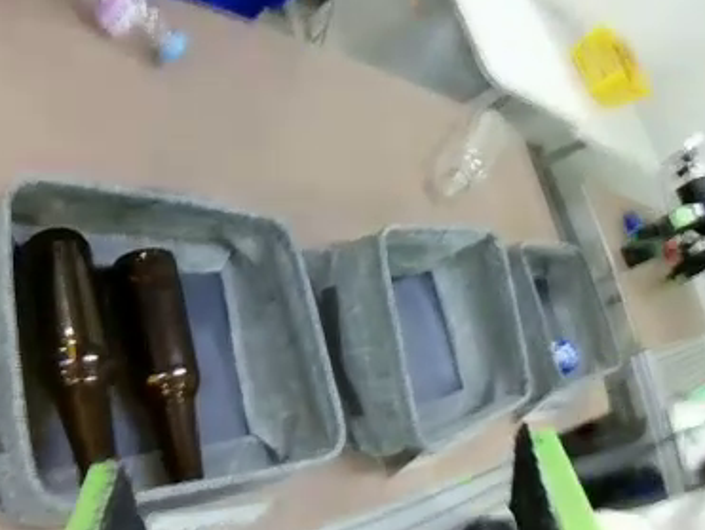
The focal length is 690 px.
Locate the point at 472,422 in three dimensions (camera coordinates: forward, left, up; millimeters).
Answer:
(717, -130, -167)

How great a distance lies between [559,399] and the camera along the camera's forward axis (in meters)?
0.968

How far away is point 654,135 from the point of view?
10.406 feet

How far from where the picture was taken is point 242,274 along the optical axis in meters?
0.636

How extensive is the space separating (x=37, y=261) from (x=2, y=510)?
175mm

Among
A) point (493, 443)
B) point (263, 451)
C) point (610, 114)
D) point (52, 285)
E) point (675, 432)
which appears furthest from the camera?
point (610, 114)

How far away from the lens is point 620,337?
6.526ft

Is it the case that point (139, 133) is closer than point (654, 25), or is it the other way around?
point (139, 133)

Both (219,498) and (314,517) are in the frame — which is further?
(314,517)

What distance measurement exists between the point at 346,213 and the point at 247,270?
21.8 centimetres

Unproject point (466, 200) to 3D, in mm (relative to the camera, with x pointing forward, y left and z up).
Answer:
(1076, -181, 102)

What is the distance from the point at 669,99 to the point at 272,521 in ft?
10.350

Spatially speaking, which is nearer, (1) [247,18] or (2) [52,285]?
(2) [52,285]

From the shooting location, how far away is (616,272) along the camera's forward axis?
6.616 ft

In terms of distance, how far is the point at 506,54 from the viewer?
156.9 centimetres

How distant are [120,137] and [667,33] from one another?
270.8 cm

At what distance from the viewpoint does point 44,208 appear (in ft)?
1.539

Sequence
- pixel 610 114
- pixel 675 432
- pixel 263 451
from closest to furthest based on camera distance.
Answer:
pixel 263 451 → pixel 675 432 → pixel 610 114

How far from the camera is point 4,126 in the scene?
51.5 cm

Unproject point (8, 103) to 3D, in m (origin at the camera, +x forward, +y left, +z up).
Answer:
(0.525, 0.290, 0.140)

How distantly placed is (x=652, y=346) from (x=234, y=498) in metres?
1.863

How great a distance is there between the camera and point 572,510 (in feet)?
0.382

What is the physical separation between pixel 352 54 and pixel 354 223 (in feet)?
5.954
